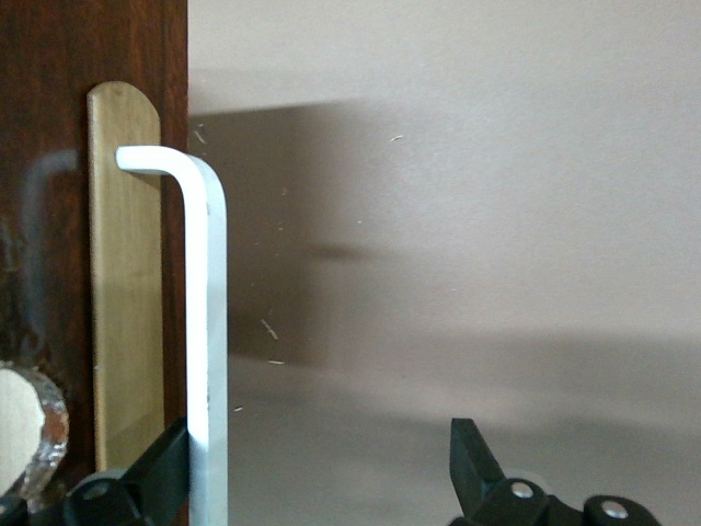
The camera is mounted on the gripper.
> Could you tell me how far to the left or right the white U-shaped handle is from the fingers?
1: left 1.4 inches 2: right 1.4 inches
1: left 1.4 inches
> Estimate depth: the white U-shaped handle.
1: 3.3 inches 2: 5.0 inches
2: 5.0 inches
